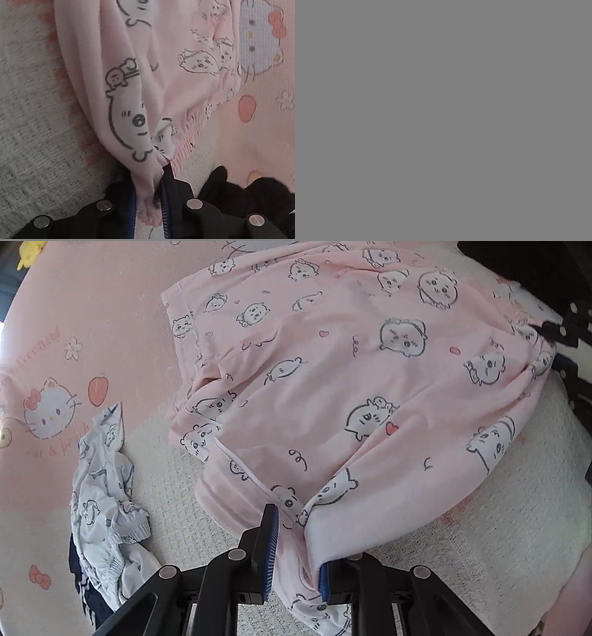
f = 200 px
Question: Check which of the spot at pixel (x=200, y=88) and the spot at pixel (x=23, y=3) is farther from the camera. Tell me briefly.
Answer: That would be the spot at pixel (x=200, y=88).

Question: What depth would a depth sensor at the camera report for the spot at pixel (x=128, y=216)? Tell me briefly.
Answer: It's 0.076 metres away.

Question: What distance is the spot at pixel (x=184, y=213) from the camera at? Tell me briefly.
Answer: It's about 0.076 metres away.

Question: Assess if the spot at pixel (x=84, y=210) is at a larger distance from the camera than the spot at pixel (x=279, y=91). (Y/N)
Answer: N

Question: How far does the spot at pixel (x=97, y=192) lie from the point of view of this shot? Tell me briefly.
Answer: That's 0.095 metres.

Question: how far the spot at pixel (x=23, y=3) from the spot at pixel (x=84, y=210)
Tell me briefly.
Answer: 0.084 metres

